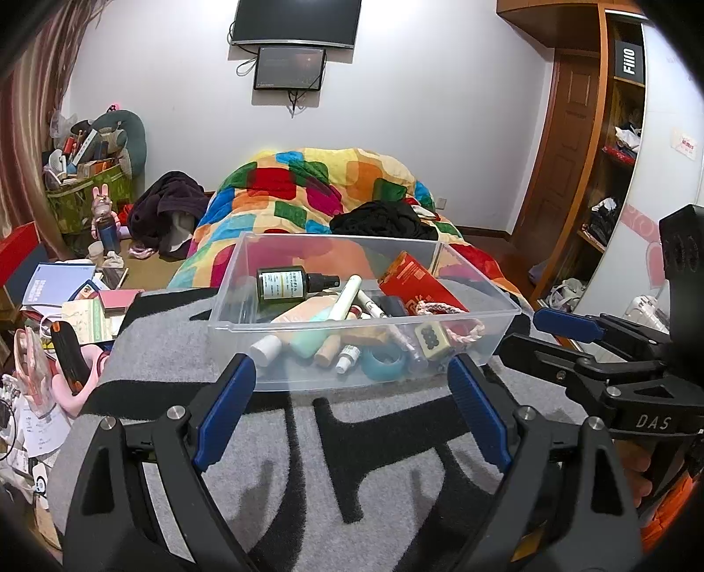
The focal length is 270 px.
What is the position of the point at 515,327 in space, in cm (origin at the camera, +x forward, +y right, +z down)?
(31.7, 22.1, 5.9)

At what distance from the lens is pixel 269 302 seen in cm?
27.1

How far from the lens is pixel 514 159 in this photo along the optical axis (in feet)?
6.185

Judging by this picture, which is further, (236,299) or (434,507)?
(236,299)

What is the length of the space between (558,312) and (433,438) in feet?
0.442

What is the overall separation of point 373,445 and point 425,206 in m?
1.031

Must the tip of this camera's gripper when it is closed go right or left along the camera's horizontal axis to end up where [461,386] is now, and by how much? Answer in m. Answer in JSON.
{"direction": "right", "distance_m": 0.042}

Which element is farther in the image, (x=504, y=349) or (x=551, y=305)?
(x=551, y=305)

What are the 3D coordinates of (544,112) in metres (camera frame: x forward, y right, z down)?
(1.541, 1.666, -1.491)

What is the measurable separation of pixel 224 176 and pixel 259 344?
68.71 inches

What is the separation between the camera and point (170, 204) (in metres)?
0.729

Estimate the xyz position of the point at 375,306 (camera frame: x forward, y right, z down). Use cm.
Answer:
(28.5, 2.4, 2.4)

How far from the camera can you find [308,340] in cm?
17.0

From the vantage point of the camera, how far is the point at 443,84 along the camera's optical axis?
1.429 meters

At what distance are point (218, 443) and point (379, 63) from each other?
75.43 inches

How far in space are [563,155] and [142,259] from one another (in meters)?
2.709

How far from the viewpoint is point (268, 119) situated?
4.562ft

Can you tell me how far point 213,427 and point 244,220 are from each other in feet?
2.183

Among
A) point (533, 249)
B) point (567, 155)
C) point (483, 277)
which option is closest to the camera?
point (483, 277)

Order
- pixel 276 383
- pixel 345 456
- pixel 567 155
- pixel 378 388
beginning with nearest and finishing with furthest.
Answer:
pixel 345 456
pixel 276 383
pixel 378 388
pixel 567 155

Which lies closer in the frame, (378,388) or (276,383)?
(276,383)

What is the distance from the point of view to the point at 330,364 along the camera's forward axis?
0.622 feet

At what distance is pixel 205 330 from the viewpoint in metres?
0.231

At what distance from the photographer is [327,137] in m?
1.559

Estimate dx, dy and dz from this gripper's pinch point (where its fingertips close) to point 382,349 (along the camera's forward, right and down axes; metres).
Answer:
(0.062, 0.022, 0.013)

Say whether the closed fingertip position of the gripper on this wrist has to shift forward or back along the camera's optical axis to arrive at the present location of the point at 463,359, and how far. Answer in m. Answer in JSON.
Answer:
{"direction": "back", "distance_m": 0.033}

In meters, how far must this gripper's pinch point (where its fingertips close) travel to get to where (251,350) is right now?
0.075
